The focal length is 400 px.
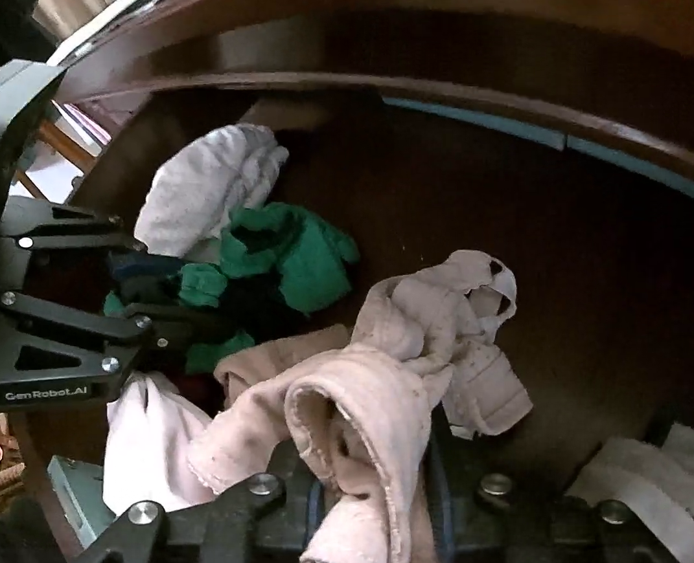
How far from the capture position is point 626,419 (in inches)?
4.73

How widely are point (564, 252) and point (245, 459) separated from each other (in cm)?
15.4

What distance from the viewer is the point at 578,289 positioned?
151mm

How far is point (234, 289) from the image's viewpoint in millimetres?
177

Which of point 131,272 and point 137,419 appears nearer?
point 137,419

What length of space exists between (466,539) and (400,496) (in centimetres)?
1.6

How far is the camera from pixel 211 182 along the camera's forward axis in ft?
0.70

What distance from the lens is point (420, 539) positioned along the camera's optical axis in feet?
0.24

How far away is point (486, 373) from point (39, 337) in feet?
0.54

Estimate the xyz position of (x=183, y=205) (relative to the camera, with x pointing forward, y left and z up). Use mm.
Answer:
(209, 93, 44)

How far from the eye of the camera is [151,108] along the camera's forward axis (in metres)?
0.24

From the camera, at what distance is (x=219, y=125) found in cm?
29.6

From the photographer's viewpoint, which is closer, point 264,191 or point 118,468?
point 118,468

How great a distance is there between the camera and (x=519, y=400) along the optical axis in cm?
13.5

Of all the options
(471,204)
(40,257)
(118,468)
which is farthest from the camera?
(471,204)

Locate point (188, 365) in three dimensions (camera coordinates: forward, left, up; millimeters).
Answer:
(163, 71, -36)

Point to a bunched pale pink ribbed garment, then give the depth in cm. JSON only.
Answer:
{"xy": [363, 417], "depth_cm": 7.6}

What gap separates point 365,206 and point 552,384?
0.435 ft
